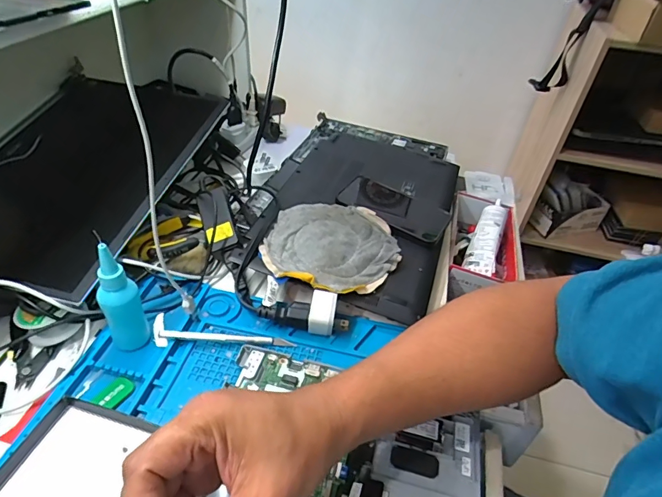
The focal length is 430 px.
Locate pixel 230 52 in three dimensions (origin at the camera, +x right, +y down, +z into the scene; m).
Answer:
(-0.163, -0.318, 0.693)

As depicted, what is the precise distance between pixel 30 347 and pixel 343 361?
0.314m

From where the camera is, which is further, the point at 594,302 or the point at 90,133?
the point at 90,133

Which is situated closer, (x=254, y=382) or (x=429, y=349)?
(x=429, y=349)

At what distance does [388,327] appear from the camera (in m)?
0.474

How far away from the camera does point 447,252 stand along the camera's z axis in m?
0.597

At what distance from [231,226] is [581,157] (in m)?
0.913

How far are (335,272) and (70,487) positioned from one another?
0.298 m

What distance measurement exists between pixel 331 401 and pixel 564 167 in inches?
43.06

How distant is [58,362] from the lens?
0.420 meters

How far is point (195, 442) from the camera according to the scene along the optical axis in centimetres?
22.9

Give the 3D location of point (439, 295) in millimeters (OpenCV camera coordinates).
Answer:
(147, 63, 578)

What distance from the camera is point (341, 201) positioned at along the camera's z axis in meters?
0.582

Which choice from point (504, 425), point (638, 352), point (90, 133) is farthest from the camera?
point (90, 133)

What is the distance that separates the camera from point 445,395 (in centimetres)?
31.5

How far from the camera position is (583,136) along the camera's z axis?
1025mm

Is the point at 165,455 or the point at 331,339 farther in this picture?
the point at 331,339

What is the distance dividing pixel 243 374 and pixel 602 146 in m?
1.021

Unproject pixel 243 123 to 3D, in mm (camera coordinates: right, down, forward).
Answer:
(-154, -219, 751)

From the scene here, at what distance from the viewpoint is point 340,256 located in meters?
0.493

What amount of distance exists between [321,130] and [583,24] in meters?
0.663

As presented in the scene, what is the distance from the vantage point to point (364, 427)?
11.26 inches

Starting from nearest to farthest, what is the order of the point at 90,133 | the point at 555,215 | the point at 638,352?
the point at 638,352 → the point at 90,133 → the point at 555,215
